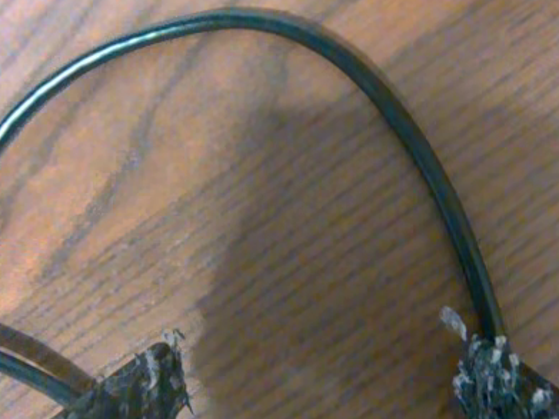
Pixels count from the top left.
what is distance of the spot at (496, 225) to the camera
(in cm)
10cm
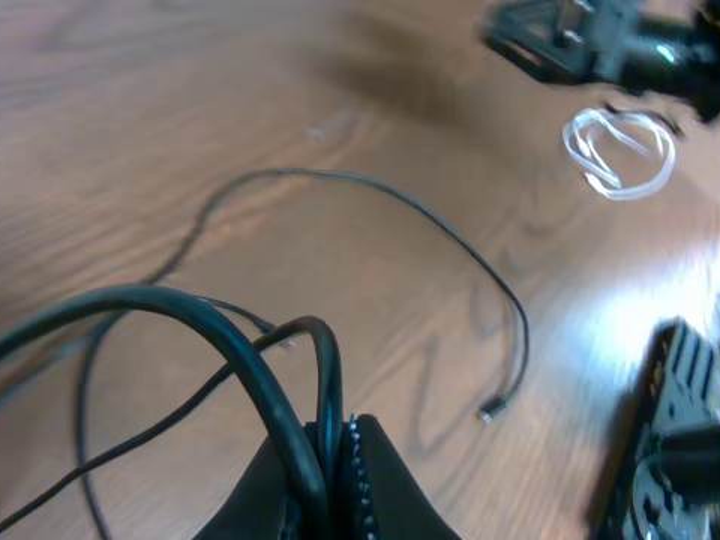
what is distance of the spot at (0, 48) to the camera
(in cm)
39cm
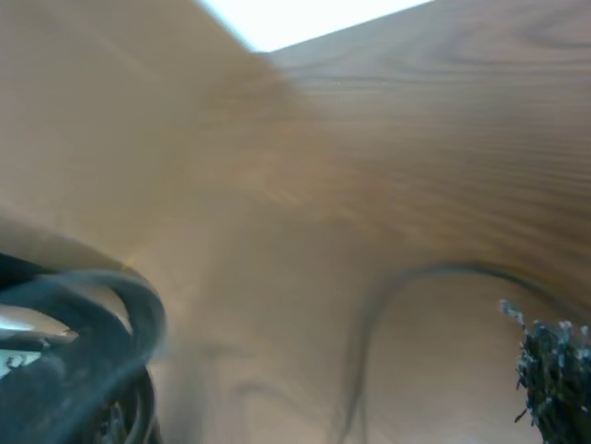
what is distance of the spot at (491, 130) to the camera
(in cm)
36cm
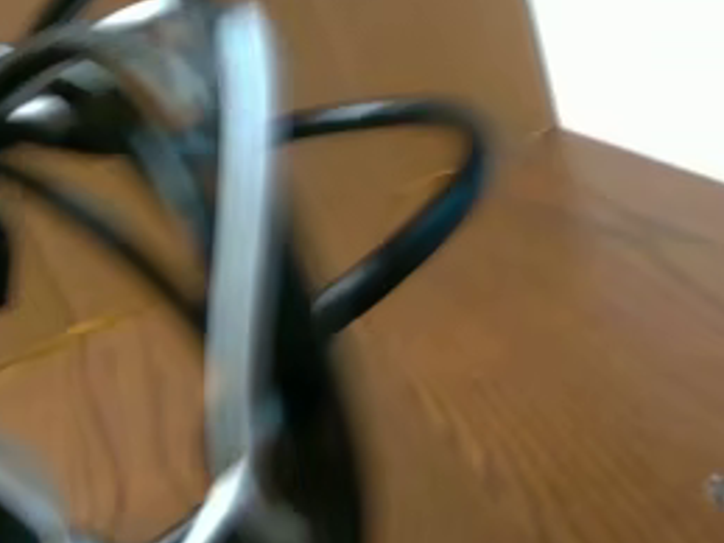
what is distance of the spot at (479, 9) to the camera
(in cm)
102cm
